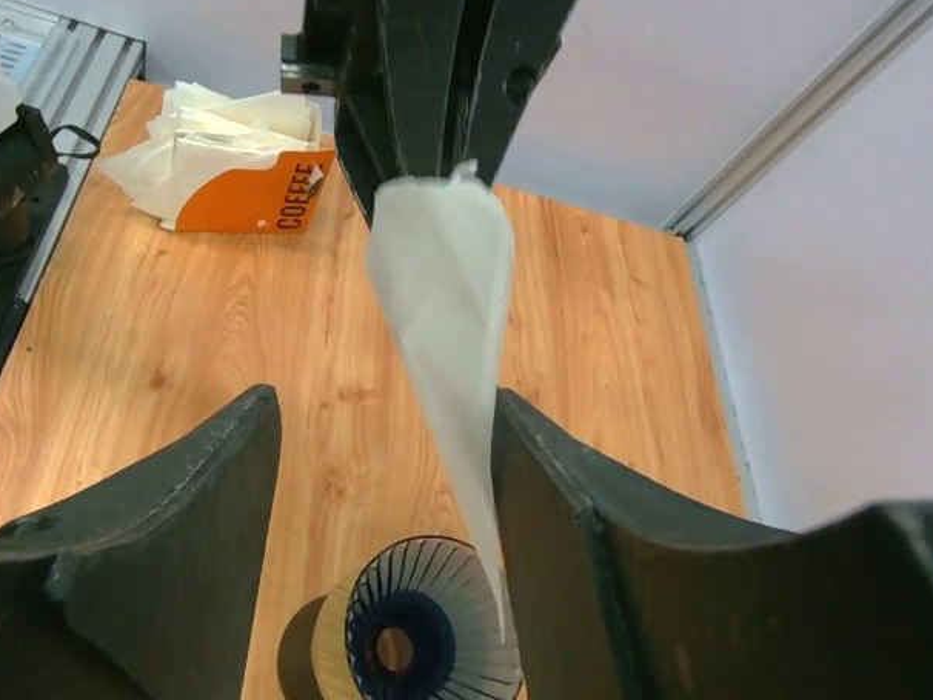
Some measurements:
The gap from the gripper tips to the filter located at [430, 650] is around 0.284m.
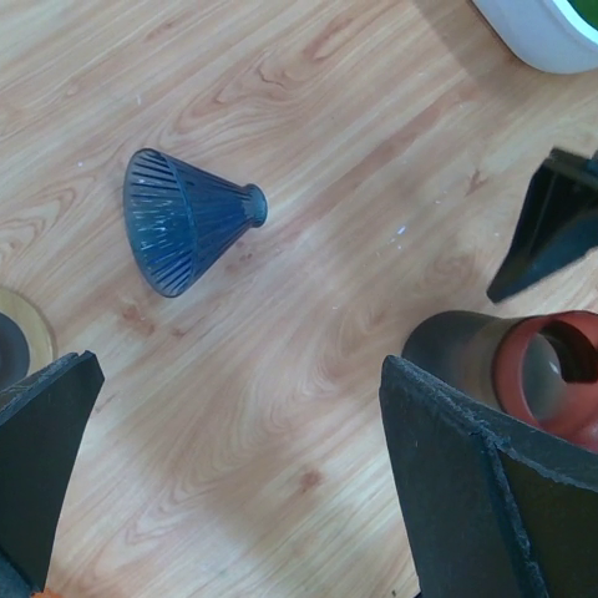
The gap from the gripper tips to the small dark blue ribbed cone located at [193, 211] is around 0.176m.
